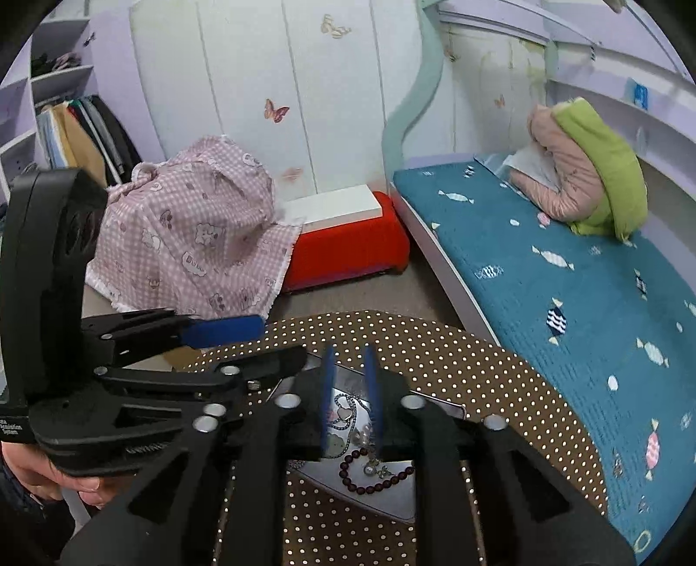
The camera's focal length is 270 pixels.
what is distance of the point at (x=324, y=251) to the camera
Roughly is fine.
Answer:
About 120 cm
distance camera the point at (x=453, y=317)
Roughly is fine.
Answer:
About 114 cm
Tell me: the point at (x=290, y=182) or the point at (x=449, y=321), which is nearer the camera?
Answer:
The point at (x=449, y=321)
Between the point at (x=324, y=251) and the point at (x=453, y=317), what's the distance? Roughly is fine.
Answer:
About 65 cm
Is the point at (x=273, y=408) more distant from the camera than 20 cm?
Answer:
No
